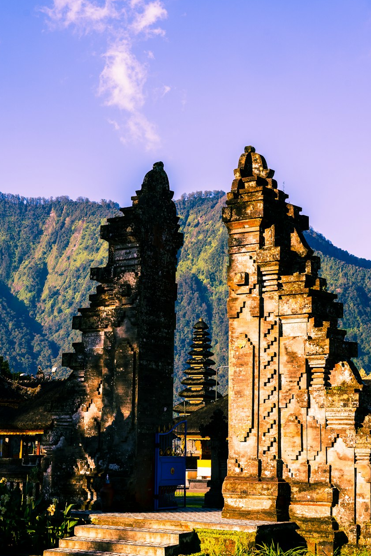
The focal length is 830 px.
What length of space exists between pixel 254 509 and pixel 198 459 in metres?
33.1

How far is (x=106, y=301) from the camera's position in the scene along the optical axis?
1797cm

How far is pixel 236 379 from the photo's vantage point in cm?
1555

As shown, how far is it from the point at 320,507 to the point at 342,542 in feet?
2.20

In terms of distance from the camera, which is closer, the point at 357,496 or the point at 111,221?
the point at 357,496

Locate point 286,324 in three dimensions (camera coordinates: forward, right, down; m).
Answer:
(15.23, 1.87, 0.86)

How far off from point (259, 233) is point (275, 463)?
13.9 ft

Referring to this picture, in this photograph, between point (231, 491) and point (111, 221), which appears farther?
point (111, 221)

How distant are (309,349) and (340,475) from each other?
2.24 metres

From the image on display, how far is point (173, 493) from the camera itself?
1767 centimetres

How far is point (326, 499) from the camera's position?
14175mm

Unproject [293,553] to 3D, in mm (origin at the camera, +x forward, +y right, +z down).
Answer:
(13449, 1749, 4456)

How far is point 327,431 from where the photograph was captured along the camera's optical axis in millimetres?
14418

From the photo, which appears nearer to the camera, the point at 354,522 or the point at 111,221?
the point at 354,522

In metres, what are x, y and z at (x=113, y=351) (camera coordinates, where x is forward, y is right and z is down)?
(17.62, -1.53, 1.57)

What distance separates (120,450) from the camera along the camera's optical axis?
17.1 m

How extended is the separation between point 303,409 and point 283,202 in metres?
4.13

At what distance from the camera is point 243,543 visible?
43.2 feet

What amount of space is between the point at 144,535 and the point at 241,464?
2349mm

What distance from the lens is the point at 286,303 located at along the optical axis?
15.3 m

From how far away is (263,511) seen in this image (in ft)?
47.9
